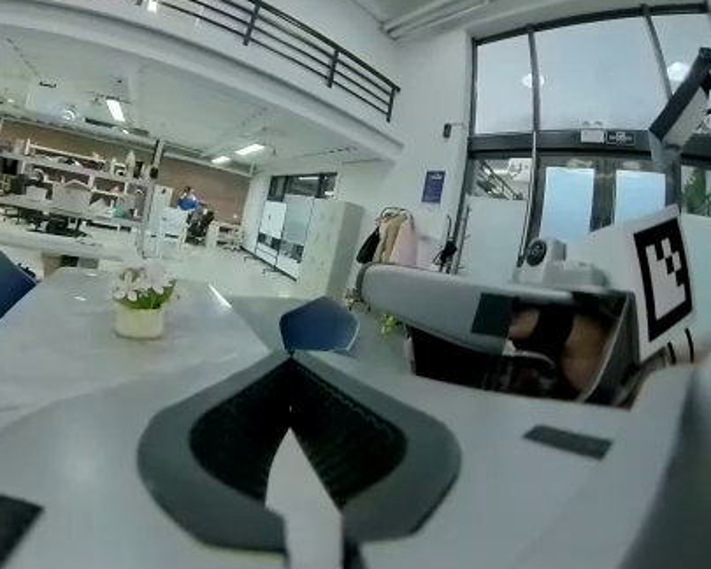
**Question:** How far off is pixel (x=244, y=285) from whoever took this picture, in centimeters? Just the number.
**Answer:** 439.0

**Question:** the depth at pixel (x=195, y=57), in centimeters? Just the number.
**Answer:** 166.8

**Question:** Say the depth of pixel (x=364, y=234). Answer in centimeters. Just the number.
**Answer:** 446.9

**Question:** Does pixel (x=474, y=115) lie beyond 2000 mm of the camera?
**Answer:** Yes.

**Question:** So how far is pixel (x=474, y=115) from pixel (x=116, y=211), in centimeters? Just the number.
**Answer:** 471.1

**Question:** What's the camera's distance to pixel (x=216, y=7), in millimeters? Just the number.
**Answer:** 1698

